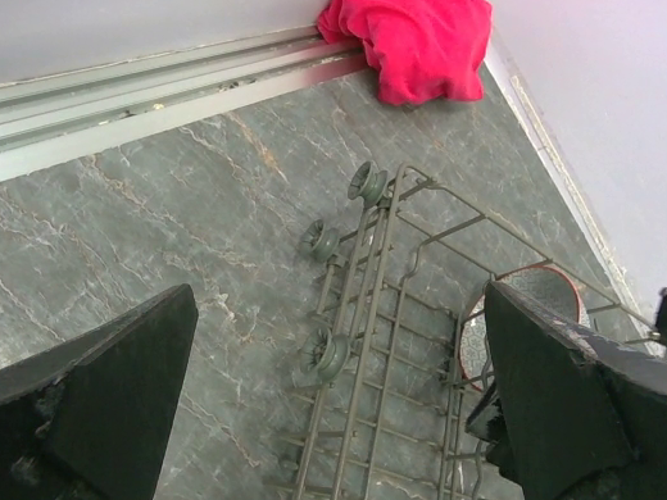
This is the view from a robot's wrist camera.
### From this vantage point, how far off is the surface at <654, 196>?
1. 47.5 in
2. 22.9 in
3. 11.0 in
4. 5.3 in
2

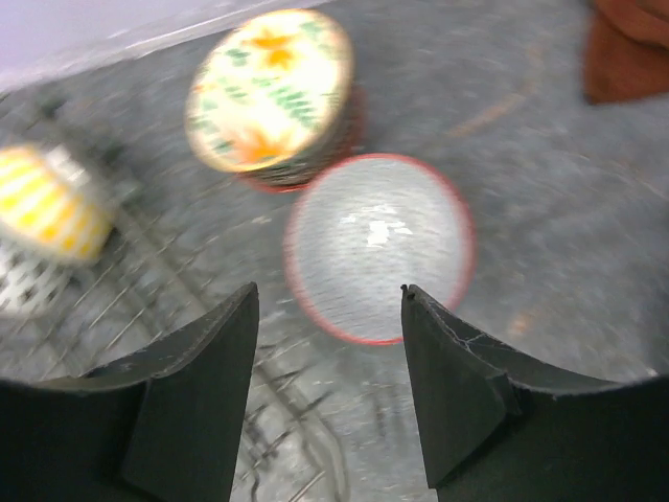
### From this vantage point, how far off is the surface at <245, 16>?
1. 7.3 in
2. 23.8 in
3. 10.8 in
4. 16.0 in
4

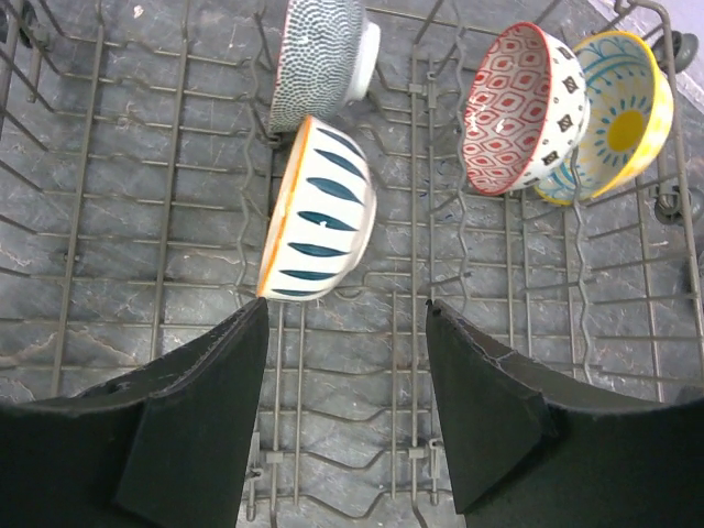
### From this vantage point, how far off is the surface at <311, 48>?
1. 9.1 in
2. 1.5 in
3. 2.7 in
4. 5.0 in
1

